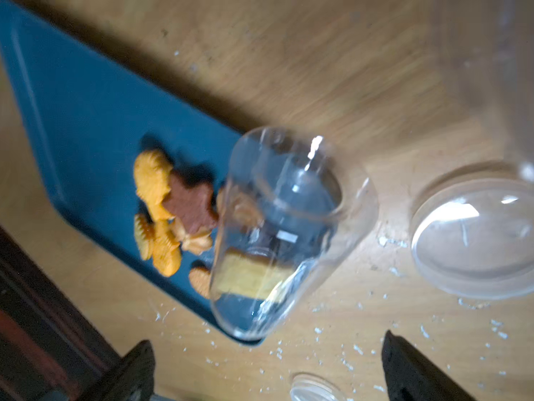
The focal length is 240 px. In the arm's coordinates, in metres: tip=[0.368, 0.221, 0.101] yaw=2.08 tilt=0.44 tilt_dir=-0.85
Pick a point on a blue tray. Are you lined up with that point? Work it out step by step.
Blue tray: pixel (98, 114)
Going straight down, the gripper lands at: (324, 223)
Gap right in the picture ≈ -0.200 m
Gap up in the picture ≈ 0.051 m
Picture right, in the arm's axes = (cos(yaw), sin(yaw)) = (cos(2.08), sin(2.08)) = (-0.487, 0.873)
Picture up, in the arm's axes = (-sin(yaw), cos(yaw)) = (-0.873, -0.487)
Move = gap right × picture right + gap up × picture up = -0.200 × (-0.487, 0.873) + 0.051 × (-0.873, -0.487) = (0.053, -0.199) m
Target = tip + move = (0.368, 0.221) + (0.053, -0.199) = (0.421, 0.022) m
Distance to move = √(0.053² + (-0.199)²) = 0.206 m
Lined up (within 0.02 m)? 0.206 ≥ 0.02, so no
